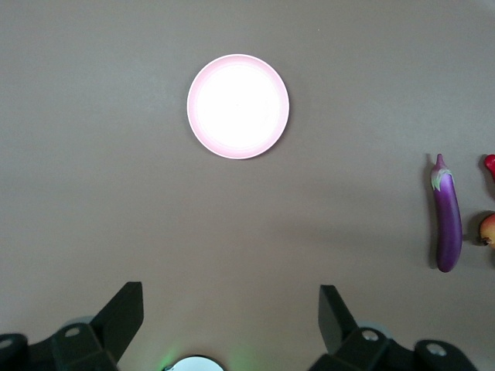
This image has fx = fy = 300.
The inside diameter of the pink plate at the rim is 0.18 m.
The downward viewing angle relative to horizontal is 80 degrees.
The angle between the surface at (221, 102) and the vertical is 89 degrees.
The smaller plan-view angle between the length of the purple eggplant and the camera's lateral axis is 80 degrees.
